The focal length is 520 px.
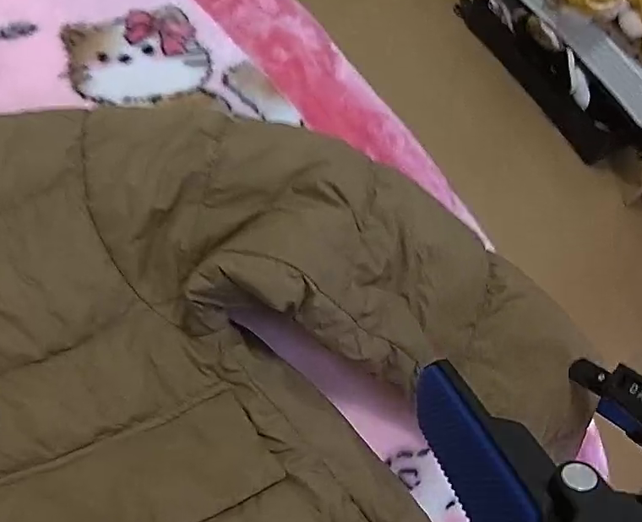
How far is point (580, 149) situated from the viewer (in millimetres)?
1363

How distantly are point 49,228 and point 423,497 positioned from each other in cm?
33.4

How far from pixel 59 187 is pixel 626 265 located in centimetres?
139.5

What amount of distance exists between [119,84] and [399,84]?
38.81 inches

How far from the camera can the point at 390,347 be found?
33.3 cm

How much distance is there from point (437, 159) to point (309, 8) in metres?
0.569

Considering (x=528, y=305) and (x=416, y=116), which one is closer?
(x=528, y=305)

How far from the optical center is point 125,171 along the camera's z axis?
345 millimetres

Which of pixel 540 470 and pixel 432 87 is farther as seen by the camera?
pixel 432 87

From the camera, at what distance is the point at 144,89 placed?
44.7 centimetres

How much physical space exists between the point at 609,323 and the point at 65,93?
4.141 ft

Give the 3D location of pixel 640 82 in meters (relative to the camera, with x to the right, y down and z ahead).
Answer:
(0.877, -0.438, 1.126)

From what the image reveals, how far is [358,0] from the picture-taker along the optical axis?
1.426m

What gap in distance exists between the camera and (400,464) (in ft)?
1.178

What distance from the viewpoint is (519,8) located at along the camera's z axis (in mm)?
1304

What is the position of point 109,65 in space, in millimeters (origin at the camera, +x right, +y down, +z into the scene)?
(-201, -192, 449)

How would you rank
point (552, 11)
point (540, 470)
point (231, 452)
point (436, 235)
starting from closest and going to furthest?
point (540, 470)
point (231, 452)
point (436, 235)
point (552, 11)

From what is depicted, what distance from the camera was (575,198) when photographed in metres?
1.299

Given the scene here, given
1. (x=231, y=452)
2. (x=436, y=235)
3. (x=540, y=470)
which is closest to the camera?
(x=540, y=470)

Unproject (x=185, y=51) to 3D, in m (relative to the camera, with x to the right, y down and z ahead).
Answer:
(-0.133, -0.216, 0.486)

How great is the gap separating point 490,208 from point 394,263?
0.914m

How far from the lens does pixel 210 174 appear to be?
1.149ft

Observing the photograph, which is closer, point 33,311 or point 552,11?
point 33,311
